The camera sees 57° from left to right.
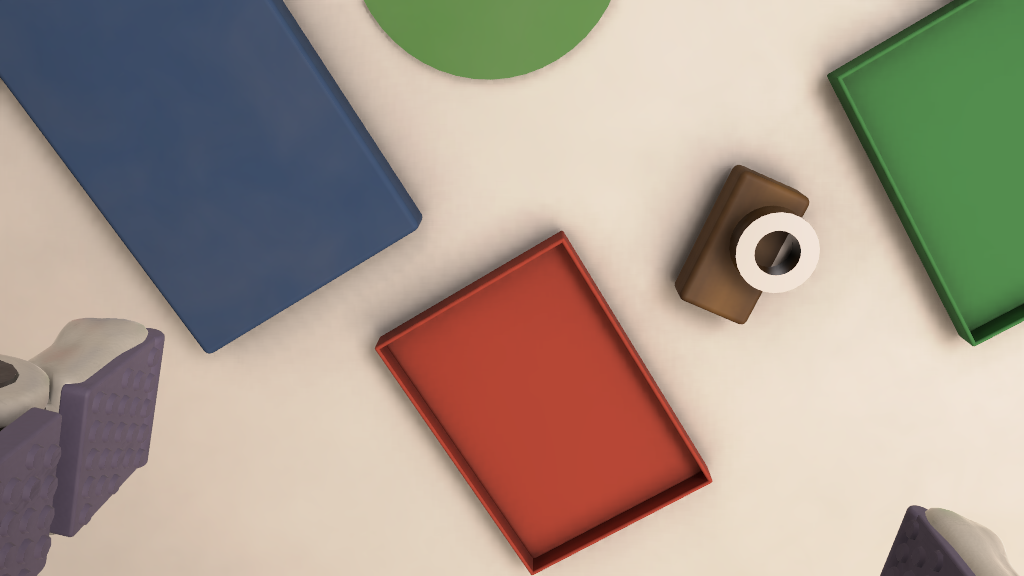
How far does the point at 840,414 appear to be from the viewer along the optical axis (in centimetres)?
46.6

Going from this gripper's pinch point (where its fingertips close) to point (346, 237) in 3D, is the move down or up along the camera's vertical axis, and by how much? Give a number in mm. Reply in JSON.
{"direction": "up", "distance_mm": 53}

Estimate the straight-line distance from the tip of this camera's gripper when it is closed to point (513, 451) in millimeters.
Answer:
327

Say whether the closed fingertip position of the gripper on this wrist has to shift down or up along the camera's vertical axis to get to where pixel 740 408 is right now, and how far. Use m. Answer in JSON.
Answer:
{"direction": "down", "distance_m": 0.030}

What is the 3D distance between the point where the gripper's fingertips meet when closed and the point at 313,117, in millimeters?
295

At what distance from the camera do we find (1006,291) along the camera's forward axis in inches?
17.31

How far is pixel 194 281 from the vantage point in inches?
16.95

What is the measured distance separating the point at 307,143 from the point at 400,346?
0.107 meters

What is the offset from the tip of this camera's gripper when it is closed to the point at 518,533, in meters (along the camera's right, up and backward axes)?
(0.001, -0.096, -0.336)

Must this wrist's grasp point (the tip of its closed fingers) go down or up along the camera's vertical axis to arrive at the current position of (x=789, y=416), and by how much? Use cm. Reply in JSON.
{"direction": "down", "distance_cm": 3.4}

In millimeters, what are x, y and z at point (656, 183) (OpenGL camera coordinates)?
(67, 48, -435)

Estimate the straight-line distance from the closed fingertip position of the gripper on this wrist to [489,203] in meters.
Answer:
0.301

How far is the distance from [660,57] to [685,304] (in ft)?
0.382

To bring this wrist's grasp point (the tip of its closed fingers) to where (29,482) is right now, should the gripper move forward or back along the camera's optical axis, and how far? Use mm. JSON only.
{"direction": "back", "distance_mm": 39}

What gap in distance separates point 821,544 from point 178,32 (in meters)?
0.396

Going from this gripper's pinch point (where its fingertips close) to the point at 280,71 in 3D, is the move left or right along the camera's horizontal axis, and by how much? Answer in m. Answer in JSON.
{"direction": "left", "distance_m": 0.101}

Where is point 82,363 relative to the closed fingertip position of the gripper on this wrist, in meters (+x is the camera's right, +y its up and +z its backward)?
(-0.058, 0.020, 0.023)

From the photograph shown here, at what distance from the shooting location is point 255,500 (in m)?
0.487

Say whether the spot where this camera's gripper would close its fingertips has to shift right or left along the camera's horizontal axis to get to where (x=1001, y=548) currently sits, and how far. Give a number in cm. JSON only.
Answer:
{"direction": "right", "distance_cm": 6.9}

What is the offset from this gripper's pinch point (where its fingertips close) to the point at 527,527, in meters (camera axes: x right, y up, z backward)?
(0.006, -0.092, -0.335)
